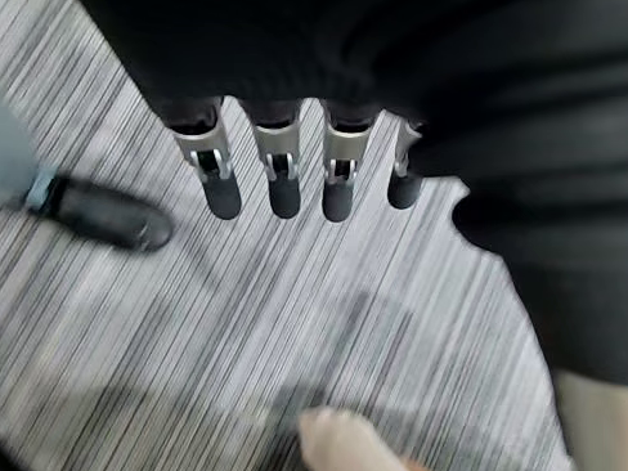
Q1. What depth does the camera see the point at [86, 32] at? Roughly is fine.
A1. 478 mm

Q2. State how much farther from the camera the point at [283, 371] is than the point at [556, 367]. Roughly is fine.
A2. 388 mm

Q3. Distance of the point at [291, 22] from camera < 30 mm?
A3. no

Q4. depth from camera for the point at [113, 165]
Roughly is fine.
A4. 468 mm

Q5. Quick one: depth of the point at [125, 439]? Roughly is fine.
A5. 436 mm

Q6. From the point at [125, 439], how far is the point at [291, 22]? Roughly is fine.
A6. 506 mm

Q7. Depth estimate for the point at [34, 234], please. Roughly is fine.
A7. 442 mm

